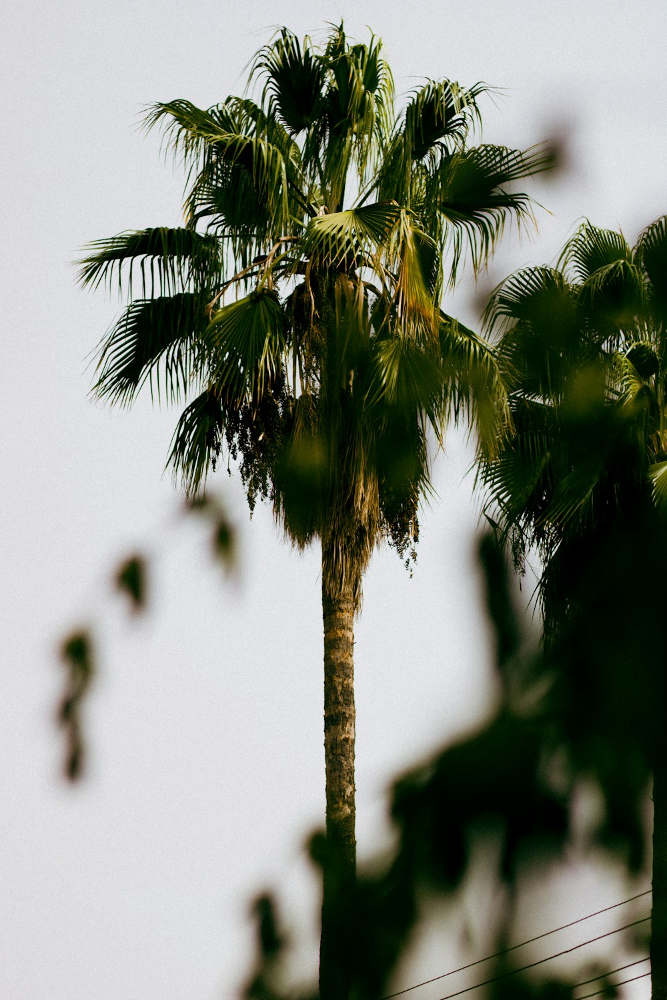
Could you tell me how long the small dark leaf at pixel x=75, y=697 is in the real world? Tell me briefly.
The estimate for the length of the small dark leaf at pixel x=75, y=697 is 11.0 cm.
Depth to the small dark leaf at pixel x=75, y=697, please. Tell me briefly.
Along the camera's viewing axis, the small dark leaf at pixel x=75, y=697 is 116.0 cm out.
